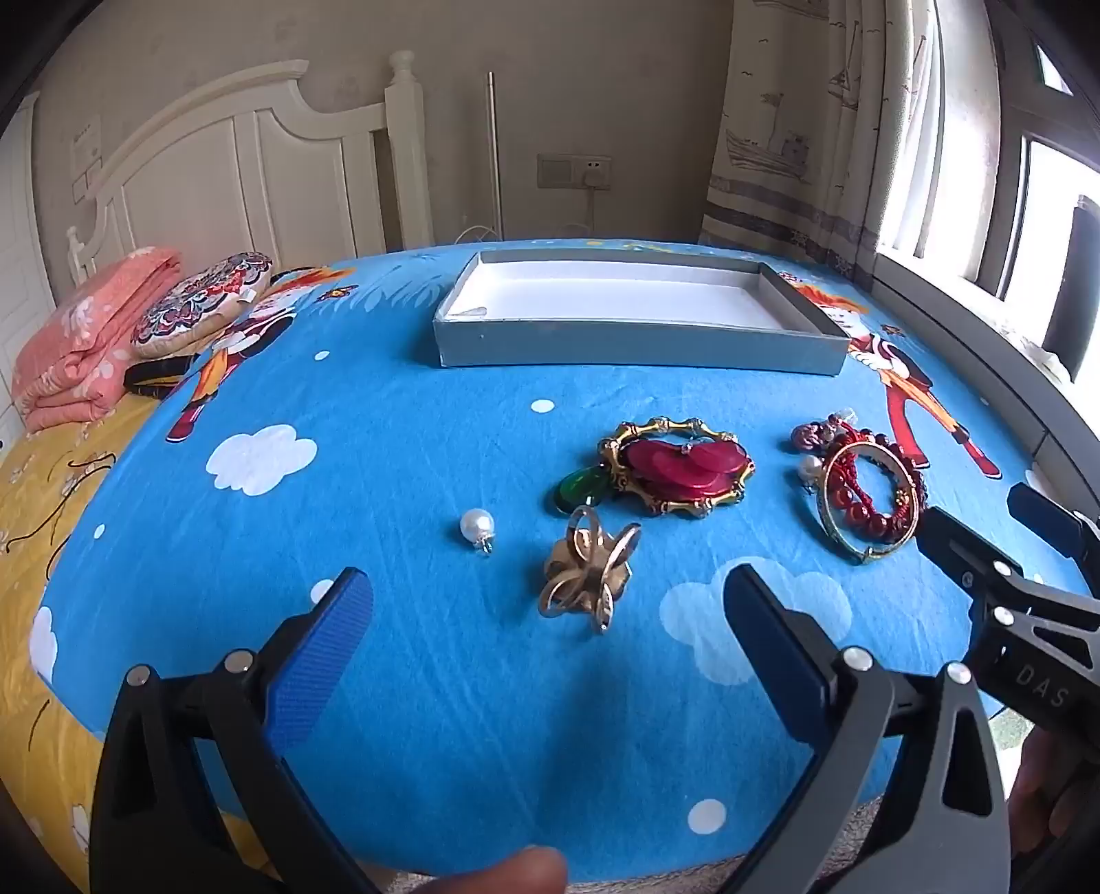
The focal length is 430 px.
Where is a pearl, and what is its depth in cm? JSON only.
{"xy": [475, 526], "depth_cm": 16.3}
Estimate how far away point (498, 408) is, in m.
0.23
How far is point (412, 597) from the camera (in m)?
0.15
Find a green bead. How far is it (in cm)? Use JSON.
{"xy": [586, 485], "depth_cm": 18.3}
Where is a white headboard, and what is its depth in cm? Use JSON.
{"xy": [238, 166], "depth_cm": 68.5}
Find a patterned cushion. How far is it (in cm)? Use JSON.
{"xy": [215, 296], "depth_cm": 57.2}
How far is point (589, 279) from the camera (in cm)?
38.2
